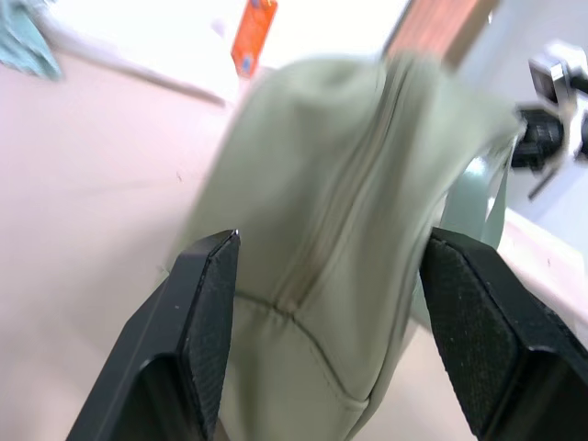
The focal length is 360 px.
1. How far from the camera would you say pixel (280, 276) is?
About 12.1 centimetres from the camera.
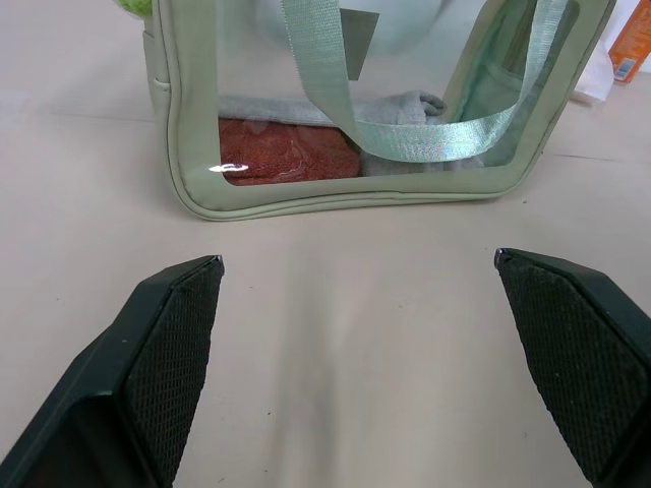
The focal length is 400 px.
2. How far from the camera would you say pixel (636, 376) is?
About 5.8 centimetres from the camera.
